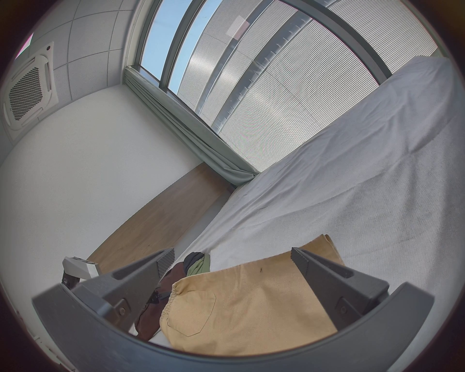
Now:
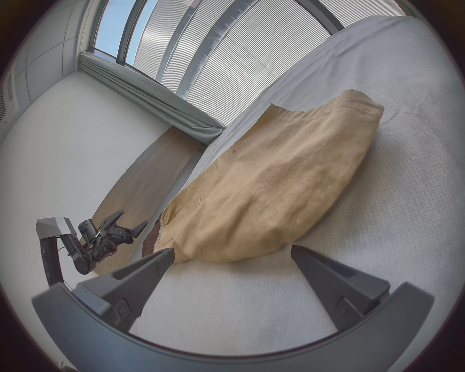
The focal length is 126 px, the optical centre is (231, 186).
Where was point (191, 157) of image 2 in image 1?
[218, 197]
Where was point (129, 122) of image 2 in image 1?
[163, 150]
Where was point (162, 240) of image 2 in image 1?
[171, 320]
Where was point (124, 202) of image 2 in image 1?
[143, 232]
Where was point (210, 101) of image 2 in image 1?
[245, 144]
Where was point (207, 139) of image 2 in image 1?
[237, 182]
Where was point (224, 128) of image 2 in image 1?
[255, 173]
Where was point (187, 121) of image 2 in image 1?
[219, 160]
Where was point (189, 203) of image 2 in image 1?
[203, 294]
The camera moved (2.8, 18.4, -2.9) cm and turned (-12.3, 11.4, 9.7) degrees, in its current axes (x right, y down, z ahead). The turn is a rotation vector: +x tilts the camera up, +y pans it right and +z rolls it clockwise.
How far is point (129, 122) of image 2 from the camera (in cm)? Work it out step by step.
Same point in image 1: (163, 150)
Lens distortion: too large to triangulate
Depth by eye ~ 97.5 cm
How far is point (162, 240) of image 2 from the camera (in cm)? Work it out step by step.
Same point in image 1: (171, 320)
Lens distortion: too large to triangulate
Depth by eye ~ 26.9 cm
